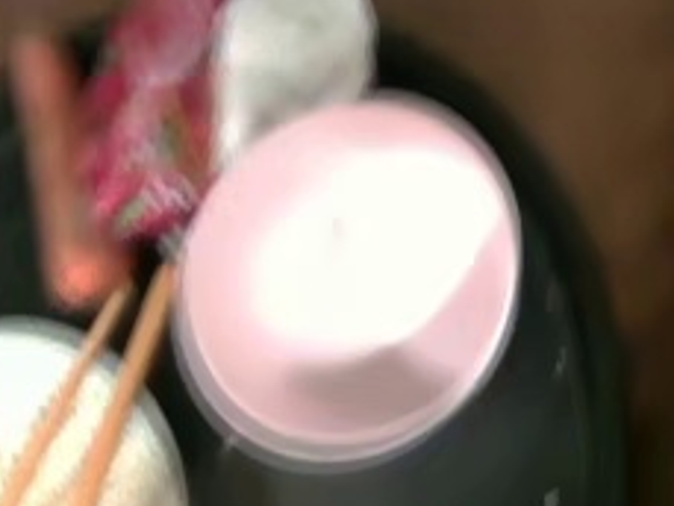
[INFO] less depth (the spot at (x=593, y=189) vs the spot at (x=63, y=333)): spot at (x=593, y=189)
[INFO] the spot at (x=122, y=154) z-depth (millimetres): 392
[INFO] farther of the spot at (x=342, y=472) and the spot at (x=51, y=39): spot at (x=51, y=39)
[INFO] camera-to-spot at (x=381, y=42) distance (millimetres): 375
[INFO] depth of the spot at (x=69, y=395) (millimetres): 375
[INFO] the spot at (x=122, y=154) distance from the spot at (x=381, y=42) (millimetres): 112
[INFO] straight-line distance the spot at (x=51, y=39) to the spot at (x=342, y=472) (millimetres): 224
